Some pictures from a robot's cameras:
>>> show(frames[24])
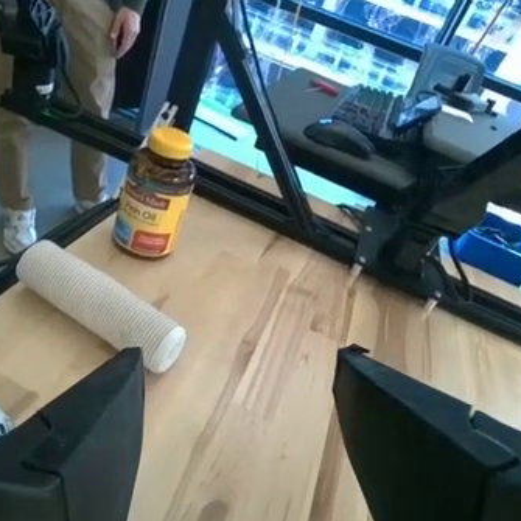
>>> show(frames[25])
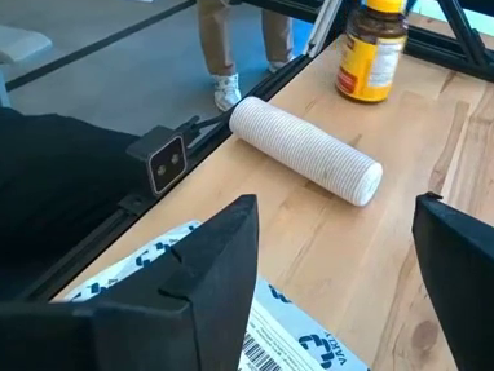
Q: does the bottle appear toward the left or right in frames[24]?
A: left
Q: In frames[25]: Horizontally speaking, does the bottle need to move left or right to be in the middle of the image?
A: left
